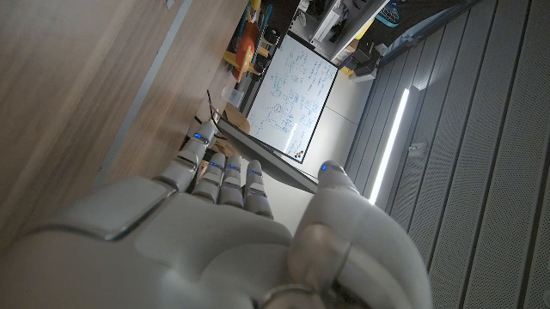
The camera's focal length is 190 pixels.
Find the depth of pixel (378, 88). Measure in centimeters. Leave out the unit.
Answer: 241.6
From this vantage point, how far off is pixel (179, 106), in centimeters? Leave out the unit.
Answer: 35.9
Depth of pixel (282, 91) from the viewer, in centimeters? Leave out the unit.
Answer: 206.2
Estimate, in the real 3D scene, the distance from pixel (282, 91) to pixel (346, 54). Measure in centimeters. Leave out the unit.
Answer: 82.4
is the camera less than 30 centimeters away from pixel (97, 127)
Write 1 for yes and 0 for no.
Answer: 1
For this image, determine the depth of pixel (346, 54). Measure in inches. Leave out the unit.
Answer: 83.4
